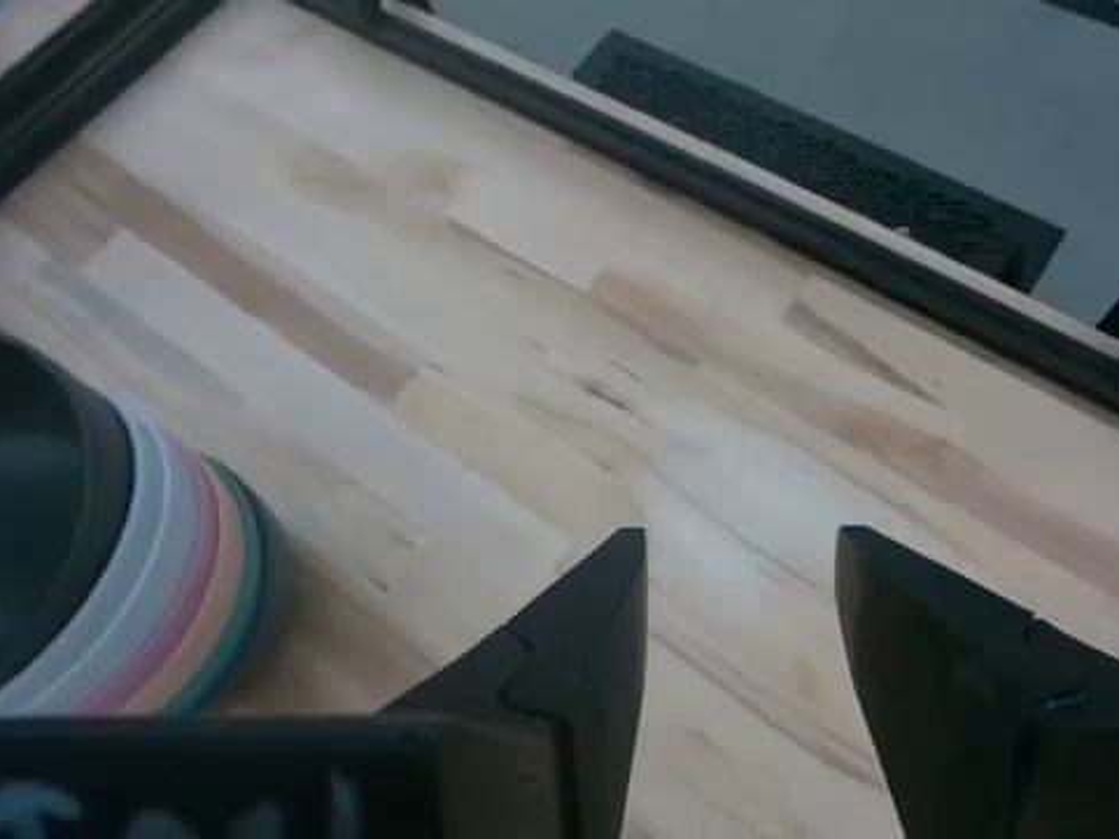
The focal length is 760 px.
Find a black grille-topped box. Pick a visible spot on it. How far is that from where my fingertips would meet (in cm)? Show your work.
Where the fingertips would meet: pixel (743, 552), depth ≈ 10.9 cm
Black grille-topped box: pixel (891, 189), depth ≈ 83.0 cm
Forward = object depth − fingertip depth = 83.0 − 10.9 = 72.1 cm
Right of the fingertips ≈ 23.4 cm
Down from the fingertips ≈ -27.6 cm
Total distance = √(forward² + right² + down²) = √(72.1² + 23.4² + (-27.6)²) = 80.7 cm
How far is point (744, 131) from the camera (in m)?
0.879
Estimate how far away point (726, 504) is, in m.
0.428
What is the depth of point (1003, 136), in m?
1.579
